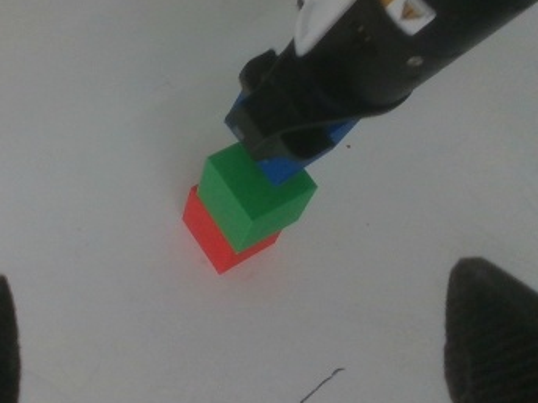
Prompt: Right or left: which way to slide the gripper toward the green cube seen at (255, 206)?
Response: Right.

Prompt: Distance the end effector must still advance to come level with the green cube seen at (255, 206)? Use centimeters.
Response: 27.8 cm.

